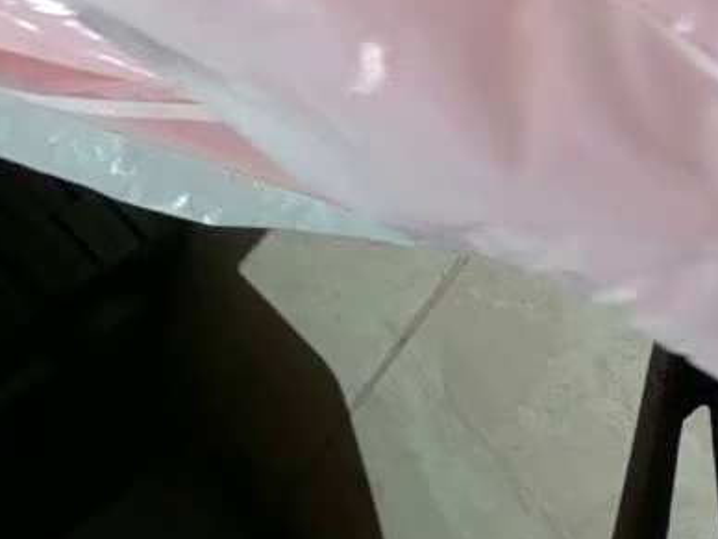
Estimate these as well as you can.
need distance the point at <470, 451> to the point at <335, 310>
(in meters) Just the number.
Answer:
0.083
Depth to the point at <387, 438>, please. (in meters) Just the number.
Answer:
0.552
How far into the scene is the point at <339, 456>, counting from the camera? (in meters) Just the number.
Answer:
0.576
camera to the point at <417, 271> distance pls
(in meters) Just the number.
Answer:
0.499
